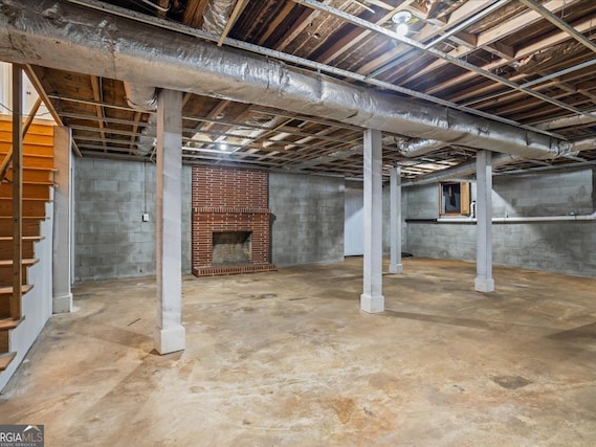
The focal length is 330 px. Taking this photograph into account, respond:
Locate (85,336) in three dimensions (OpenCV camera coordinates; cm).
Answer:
(-223, 119, 355)

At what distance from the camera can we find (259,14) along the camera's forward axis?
2.37 meters

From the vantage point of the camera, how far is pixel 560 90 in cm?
347

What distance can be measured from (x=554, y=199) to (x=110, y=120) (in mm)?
9262

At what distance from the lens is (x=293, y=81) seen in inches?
116

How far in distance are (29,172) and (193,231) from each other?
362cm

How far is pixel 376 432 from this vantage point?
1.89m

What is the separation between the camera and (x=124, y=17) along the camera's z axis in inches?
90.5

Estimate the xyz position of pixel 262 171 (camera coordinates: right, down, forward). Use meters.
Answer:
(-0.89, -1.32, 8.33)

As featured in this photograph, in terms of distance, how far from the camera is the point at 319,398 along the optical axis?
2.27 meters

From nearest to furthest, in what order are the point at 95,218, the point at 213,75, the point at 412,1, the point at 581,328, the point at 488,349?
the point at 412,1 → the point at 213,75 → the point at 488,349 → the point at 581,328 → the point at 95,218

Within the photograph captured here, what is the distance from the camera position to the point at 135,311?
14.7 feet

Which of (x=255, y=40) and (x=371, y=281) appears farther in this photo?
(x=371, y=281)

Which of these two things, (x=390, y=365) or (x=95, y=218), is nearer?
(x=390, y=365)

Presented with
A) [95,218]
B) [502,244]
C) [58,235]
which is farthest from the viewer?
[502,244]

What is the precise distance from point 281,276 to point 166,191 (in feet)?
14.7

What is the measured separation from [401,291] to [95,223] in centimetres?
611

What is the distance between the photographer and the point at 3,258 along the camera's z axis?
2914 mm

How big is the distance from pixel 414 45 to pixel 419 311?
3.30 m

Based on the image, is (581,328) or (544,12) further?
(581,328)

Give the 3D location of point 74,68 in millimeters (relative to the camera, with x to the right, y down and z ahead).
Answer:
(-1554, -1083, 2363)

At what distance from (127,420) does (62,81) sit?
321 cm

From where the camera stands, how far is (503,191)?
8.70 m
